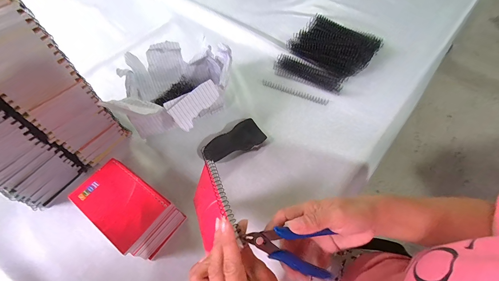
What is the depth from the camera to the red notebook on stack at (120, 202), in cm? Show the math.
Opposite edges: (90, 176), (163, 244)
Physical size parallel to the image plane ≈ 14.6 cm
Size in the image = sqrt((163 - 90)^2 + (244 - 176)^2) = 100 px
Focal length ≈ 240 px
Distance = focal length * physical size / size in the image = 240 * 14.6 / 100 = 35.0 cm
